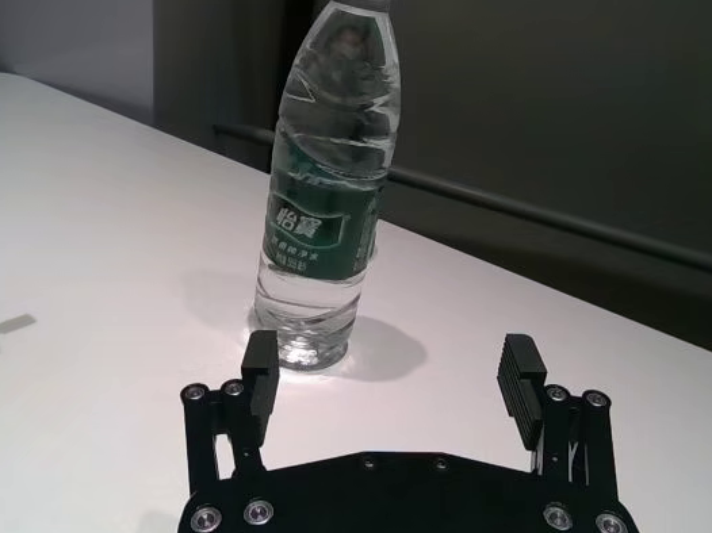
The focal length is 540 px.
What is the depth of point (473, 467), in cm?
11.2
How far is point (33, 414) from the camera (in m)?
0.258
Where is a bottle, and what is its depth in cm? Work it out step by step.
Position in the image: (339, 121)
Edge pixels: (274, 148), (388, 167)
Span in the image = √((388 − 274)² + (167 − 148)²) = 116 px
Real span ≈ 5.7 cm
Distance = focal length × real span / span in the image = 540 × 5.7 / 116 = 26.5 cm
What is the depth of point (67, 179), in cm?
47.5
